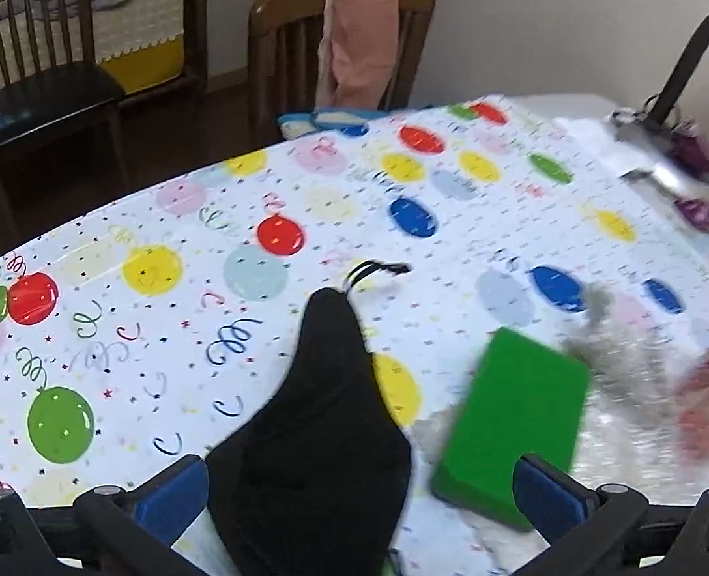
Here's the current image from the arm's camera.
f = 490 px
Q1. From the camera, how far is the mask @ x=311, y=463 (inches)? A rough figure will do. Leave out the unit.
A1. 9

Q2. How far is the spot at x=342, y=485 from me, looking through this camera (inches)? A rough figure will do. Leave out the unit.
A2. 9

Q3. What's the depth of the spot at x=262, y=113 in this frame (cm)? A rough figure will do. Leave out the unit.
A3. 85

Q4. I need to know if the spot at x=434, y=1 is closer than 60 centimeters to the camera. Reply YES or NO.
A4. NO.

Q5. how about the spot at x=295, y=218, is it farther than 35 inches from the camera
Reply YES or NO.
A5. NO.

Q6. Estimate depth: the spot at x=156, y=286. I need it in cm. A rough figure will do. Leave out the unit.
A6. 31

